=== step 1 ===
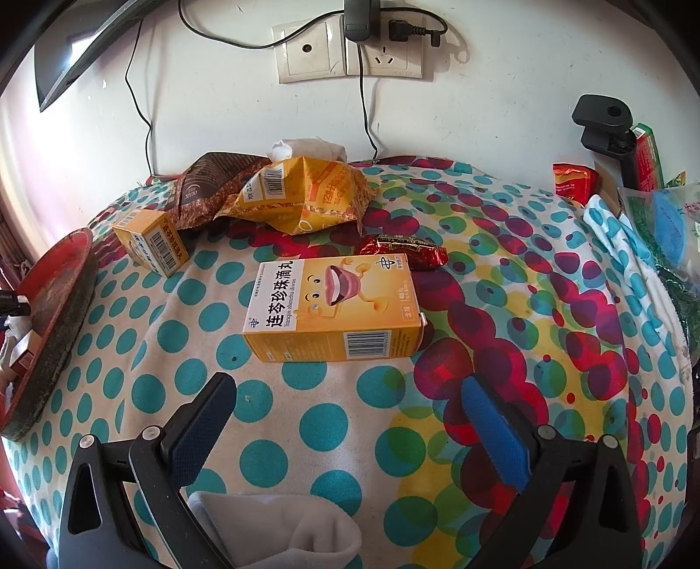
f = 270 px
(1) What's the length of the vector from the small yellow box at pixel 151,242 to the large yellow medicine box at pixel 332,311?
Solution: Between the small yellow box at pixel 151,242 and the large yellow medicine box at pixel 332,311, the distance is 16.5 cm.
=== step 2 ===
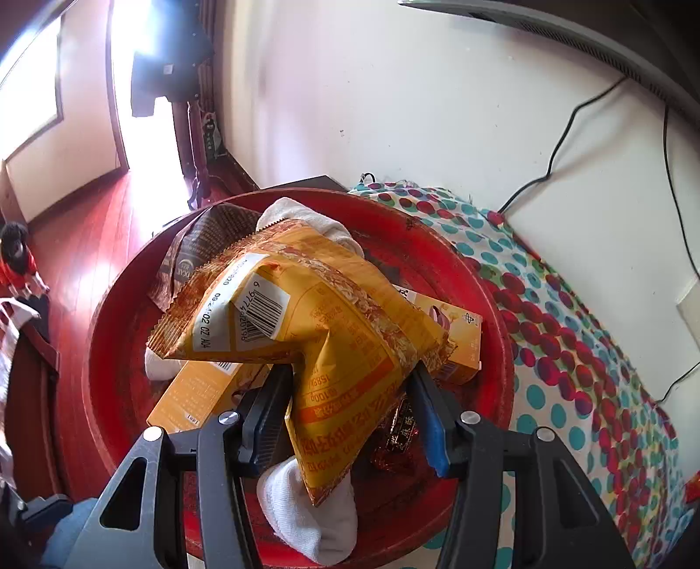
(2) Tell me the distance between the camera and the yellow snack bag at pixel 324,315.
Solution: The distance from the camera to the yellow snack bag at pixel 324,315 is 9.3 cm.
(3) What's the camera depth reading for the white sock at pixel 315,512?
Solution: The z-distance from the camera to the white sock at pixel 315,512 is 9.5 cm.
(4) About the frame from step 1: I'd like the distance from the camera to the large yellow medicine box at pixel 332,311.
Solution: The camera is separated from the large yellow medicine box at pixel 332,311 by 12.4 cm.
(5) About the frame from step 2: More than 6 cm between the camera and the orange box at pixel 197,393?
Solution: Yes
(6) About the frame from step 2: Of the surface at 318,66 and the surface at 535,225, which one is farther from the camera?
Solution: From the camera's viewpoint, the farther of the surface at 535,225 and the surface at 318,66 is the surface at 318,66.
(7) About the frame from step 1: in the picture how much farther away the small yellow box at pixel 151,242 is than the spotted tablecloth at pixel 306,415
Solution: Taking the spotted tablecloth at pixel 306,415 as the reference, the small yellow box at pixel 151,242 is farther away by 5.1 cm.
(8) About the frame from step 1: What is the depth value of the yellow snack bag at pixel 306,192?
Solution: The estimated depth of the yellow snack bag at pixel 306,192 from the camera is 19.8 cm.
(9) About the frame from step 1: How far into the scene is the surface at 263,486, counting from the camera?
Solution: Measured from the camera, the surface at 263,486 is 9.7 cm away.
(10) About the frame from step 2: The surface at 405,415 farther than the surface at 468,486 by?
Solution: The front-to-back separation from the surface at 468,486 back to the surface at 405,415 is 9.5 cm.
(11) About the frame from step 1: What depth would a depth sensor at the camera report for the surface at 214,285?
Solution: As far as I can tell, the surface at 214,285 is 18.2 cm from the camera.
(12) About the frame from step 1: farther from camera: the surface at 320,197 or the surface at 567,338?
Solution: Measured from the camera, the farther of the surface at 320,197 and the surface at 567,338 is the surface at 320,197.
